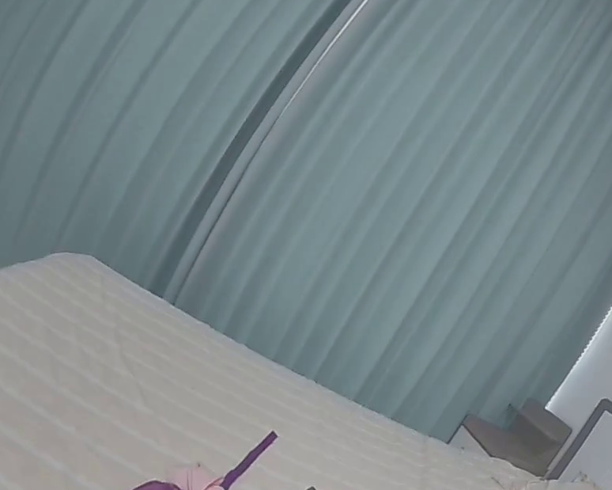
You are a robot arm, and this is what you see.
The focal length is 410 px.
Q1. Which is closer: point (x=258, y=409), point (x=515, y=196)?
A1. Point (x=258, y=409)

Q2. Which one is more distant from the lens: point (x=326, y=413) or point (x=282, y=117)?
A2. Point (x=282, y=117)

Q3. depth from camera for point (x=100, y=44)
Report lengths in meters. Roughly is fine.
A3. 1.5m

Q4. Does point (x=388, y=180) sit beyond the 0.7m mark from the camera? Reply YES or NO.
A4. YES

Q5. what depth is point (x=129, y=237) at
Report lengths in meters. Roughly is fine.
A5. 1.5m

